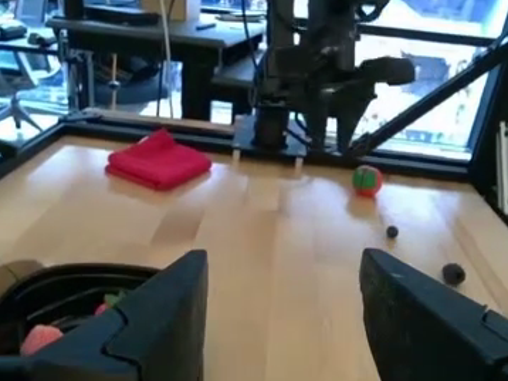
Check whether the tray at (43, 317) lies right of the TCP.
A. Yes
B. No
B
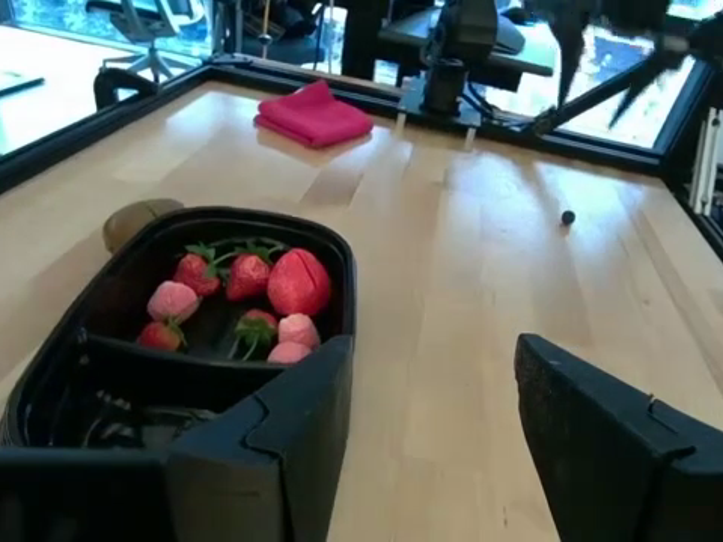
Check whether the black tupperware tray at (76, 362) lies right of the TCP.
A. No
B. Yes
A
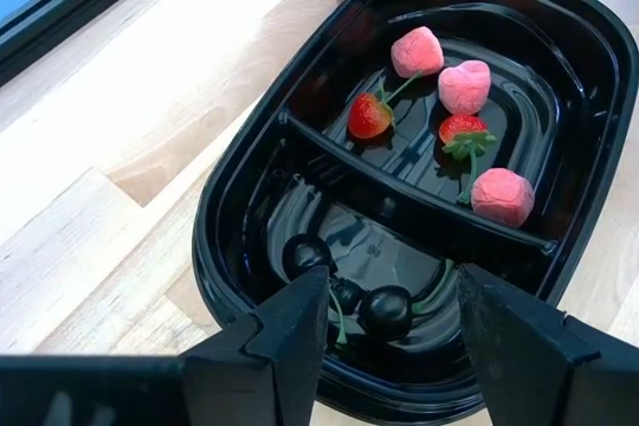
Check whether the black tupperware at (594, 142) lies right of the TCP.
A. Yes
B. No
A
